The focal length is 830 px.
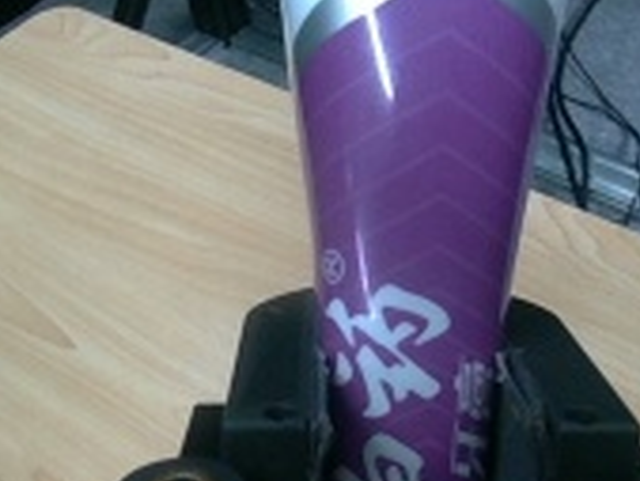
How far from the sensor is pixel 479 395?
8.6cm

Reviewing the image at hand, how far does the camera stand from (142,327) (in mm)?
379

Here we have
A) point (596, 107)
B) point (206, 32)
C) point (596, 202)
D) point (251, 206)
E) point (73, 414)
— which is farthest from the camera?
point (206, 32)

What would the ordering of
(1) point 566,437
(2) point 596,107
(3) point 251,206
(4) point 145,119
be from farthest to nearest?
(2) point 596,107 → (4) point 145,119 → (3) point 251,206 → (1) point 566,437

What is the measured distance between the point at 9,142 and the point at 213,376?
21.8 centimetres

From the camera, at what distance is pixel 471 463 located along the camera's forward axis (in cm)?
8.5

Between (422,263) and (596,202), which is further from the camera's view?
(596,202)

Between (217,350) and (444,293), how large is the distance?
0.960 feet

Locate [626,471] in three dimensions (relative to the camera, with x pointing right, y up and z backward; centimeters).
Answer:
(2.8, -2.1, -7.5)

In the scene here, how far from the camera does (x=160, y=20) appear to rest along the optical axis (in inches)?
67.06

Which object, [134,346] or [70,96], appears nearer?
[134,346]

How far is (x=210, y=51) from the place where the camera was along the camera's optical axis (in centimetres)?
163.3

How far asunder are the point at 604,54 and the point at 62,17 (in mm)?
1077

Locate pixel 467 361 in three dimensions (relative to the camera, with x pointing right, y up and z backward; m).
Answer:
(0.015, -0.013, -0.084)

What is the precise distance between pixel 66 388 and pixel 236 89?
0.698ft

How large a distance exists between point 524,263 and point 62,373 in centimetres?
21.7

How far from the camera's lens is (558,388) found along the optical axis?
0.08m

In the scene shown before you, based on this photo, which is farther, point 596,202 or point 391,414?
point 596,202

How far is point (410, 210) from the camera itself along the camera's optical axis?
0.266 ft

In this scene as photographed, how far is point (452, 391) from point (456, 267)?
0.01m

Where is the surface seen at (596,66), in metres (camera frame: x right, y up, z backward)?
(0.458, 0.286, -1.402)

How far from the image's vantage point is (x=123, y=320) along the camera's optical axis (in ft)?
1.26

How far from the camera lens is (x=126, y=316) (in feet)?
1.26
